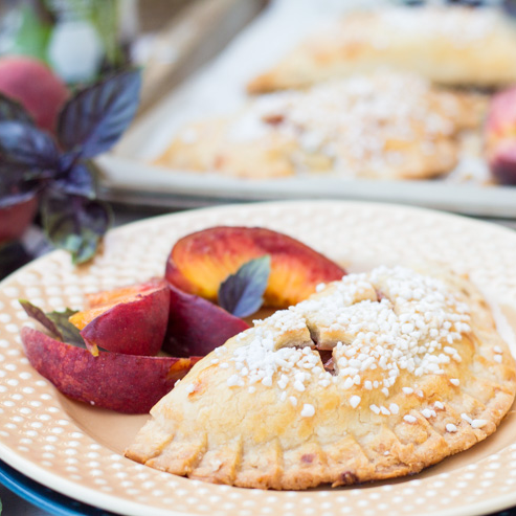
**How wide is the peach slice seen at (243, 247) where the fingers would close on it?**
28 mm

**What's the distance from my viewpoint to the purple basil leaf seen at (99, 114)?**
520 mm

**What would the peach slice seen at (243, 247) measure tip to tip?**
65 mm

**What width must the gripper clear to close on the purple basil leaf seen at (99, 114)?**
26 mm

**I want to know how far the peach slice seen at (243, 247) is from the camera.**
453 mm

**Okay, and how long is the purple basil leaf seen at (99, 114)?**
45 mm

